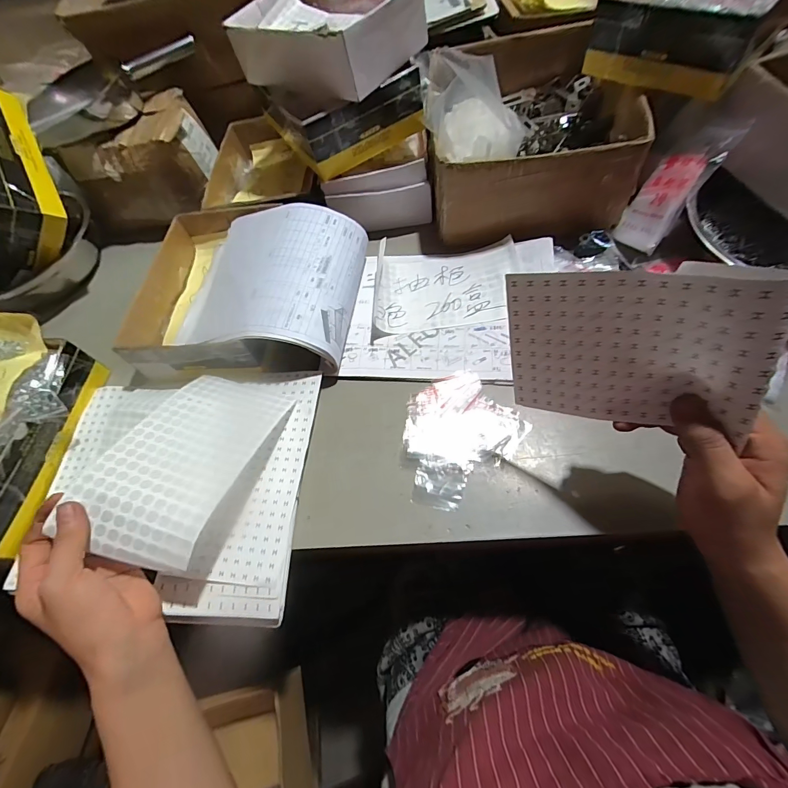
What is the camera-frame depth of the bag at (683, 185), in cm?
47.1
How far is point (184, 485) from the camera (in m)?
0.327
